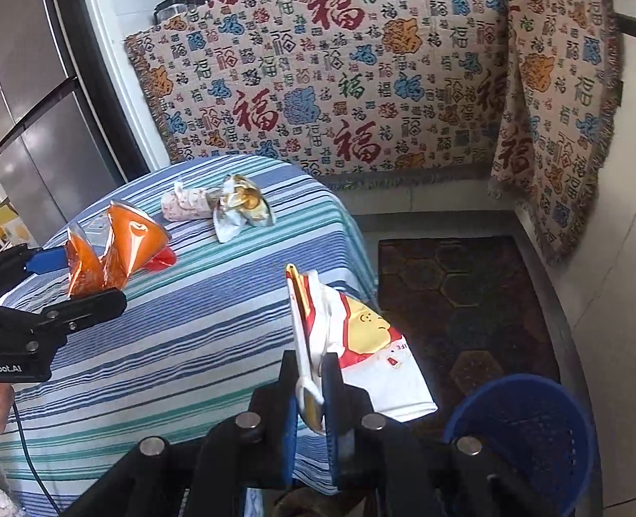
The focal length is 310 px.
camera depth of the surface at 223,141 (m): 0.76
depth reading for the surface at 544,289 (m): 0.70
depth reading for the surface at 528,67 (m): 0.45
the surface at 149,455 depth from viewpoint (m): 0.06
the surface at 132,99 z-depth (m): 0.64
